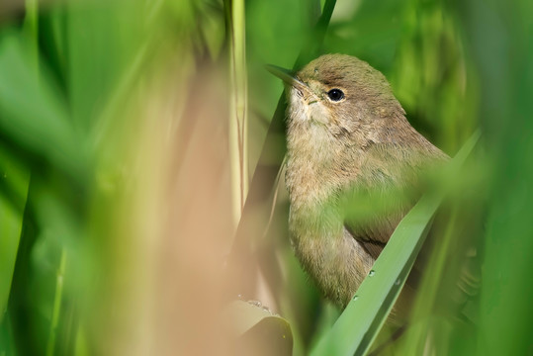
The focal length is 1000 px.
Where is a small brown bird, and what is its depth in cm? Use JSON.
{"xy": [347, 169], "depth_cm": 27.2}
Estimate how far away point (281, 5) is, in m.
0.243
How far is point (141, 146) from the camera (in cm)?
16.8
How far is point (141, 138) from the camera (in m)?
0.169
